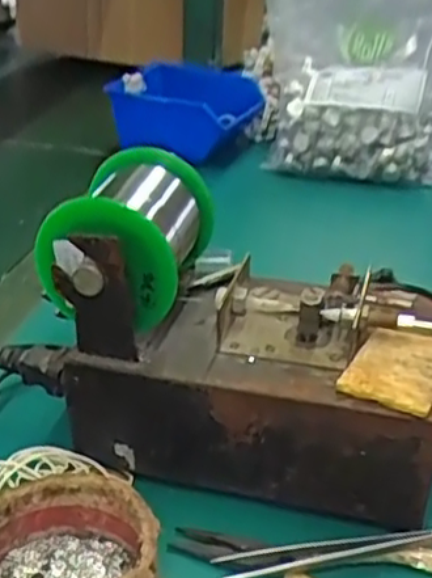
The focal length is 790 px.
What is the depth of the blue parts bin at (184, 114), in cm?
83.1
